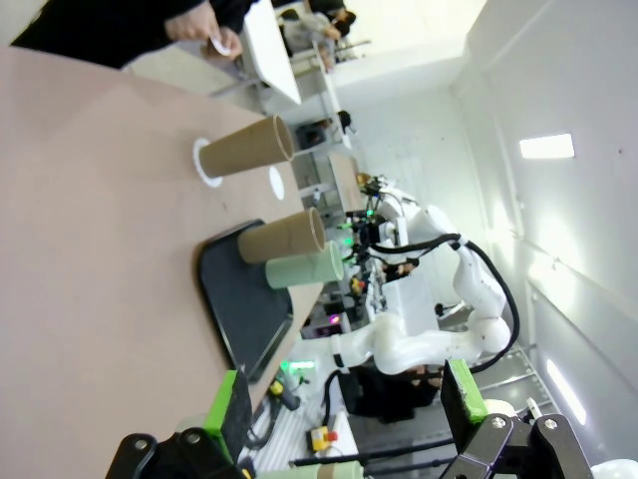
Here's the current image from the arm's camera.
What's the z-distance of the surface at (400, 110) from the camera (m)?
=> 5.04 meters
For this image, determine the depth of the surface at (302, 166). [m]
=> 4.74 meters
Estimate depth: the surface at (283, 62). [m]
=> 1.58 meters
Tell me the distance from the viewpoint to the surface at (135, 326). [m]
=> 0.39 meters
